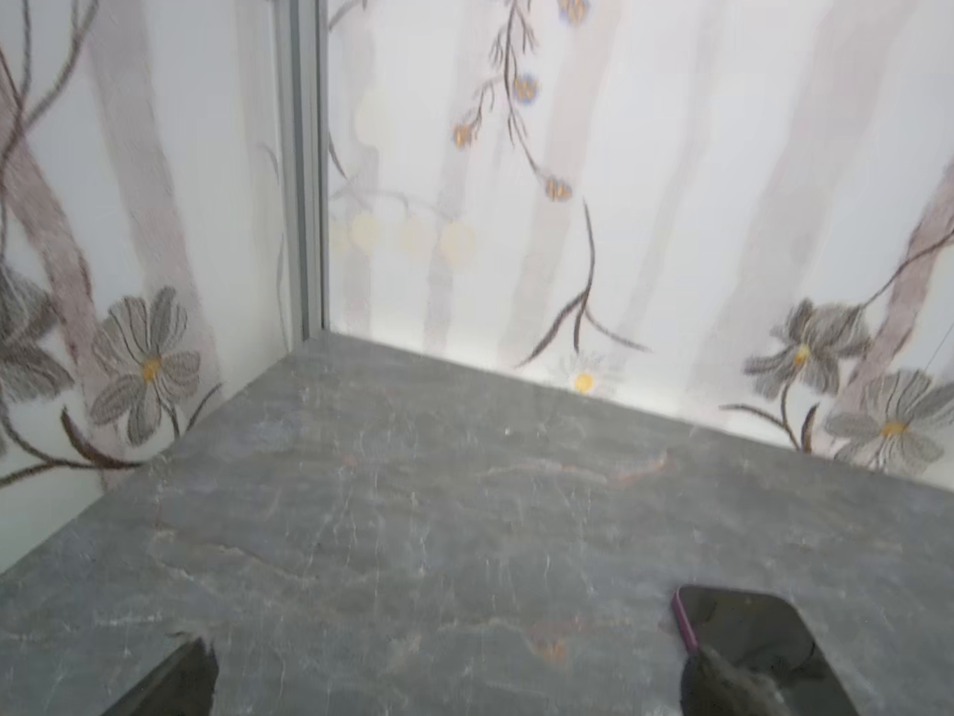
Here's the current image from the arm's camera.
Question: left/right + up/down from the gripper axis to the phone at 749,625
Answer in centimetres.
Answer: 16.6 cm to the right and 12.9 cm down

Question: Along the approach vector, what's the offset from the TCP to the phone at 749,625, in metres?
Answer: around 0.111 m

